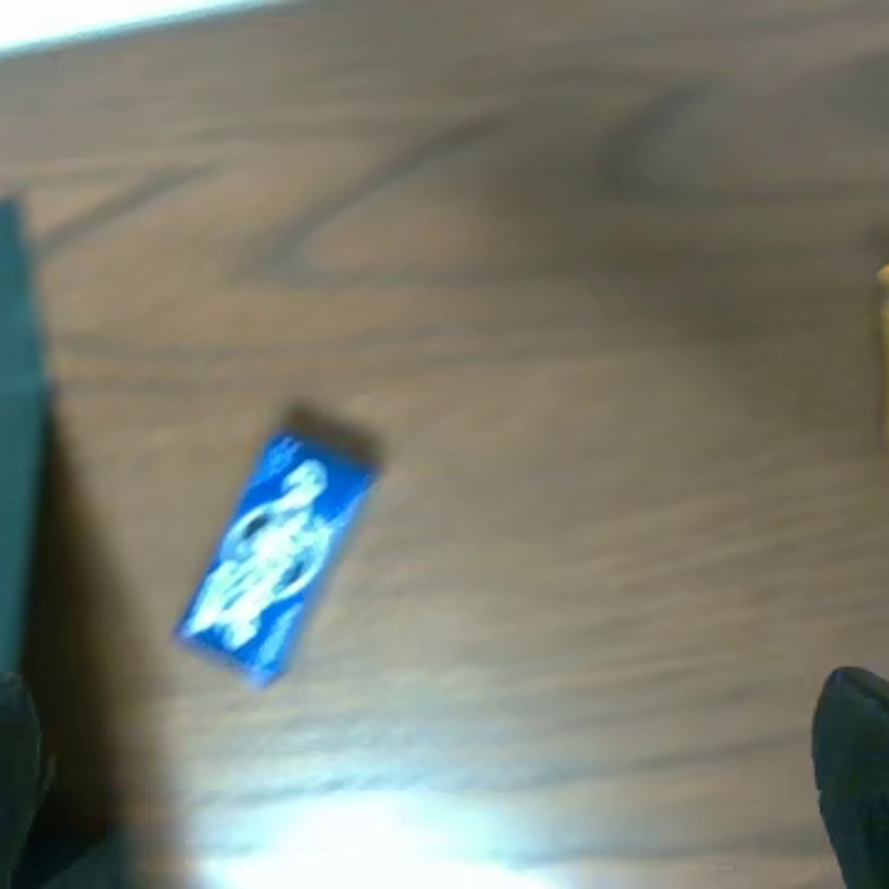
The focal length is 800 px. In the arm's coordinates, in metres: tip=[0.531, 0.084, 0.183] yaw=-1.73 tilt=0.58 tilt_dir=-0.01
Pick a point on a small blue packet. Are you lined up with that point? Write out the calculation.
Small blue packet: at (243, 618)
Where the gripper would land: (470, 619)
Error right in the image ≈ -0.074 m
Error up in the image ≈ 0.001 m
Image right, in the arm's axes = (cos(yaw), sin(yaw)) = (cos(-1.73), sin(-1.73)) = (-0.159, -0.987)
Image up, in the arm's axes = (-sin(yaw), cos(yaw)) = (0.987, -0.159)
Move = error right · image right + error up · image up = -0.074 · (-0.159, -0.987) + 0.001 · (0.987, -0.159) = (0.013, 0.073) m
Goal = tip + move = (0.531, 0.084) + (0.013, 0.073) = (0.544, 0.157) m
Distance to move = √(0.013² + 0.073²) = 0.074 m
Lined up (within 0.02 m)? 0.074 ≥ 0.02, so no
